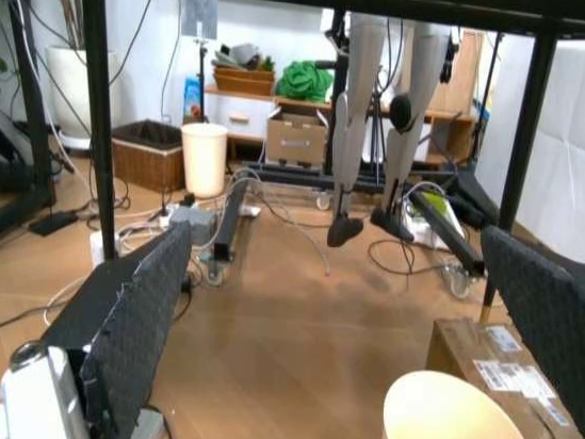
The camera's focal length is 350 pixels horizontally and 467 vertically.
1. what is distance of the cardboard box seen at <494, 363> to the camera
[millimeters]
Roughly 760 millimeters from the viewpoint.
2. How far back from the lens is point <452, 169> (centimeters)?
Looks like 202.6 centimeters.
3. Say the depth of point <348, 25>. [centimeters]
It's 106.2 centimeters away.
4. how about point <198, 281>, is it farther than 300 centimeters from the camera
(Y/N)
N
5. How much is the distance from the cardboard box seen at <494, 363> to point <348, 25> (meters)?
Around 0.808 meters.
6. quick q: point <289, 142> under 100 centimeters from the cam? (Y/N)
N
